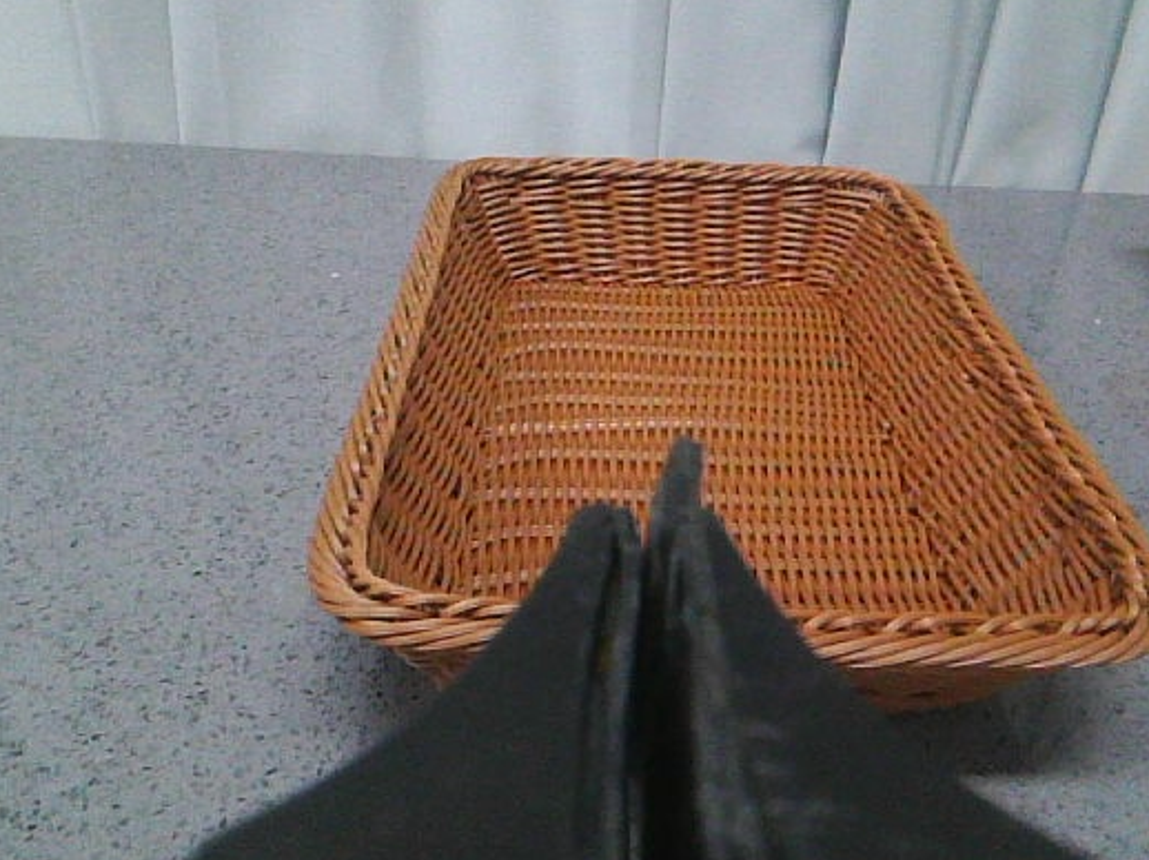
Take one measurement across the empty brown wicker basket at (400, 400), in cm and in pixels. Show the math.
Physical size ≈ 24.2 cm
Edge pixels: (360, 403), (1092, 454)
Apparent size = √((1092 - 360)² + (454 - 403)²) = 734 px
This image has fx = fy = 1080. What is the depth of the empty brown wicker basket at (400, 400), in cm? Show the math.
Depth = focal length × physical size / apparent size = 1080 × 24.2 / 734 = 35.6 cm
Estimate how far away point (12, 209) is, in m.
0.622
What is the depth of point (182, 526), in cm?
40.0
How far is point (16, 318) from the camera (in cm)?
52.0
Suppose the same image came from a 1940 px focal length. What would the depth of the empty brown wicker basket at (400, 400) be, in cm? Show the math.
Depth = focal length × physical size / apparent size = 1940 × 24.2 / 734 = 64.0 cm
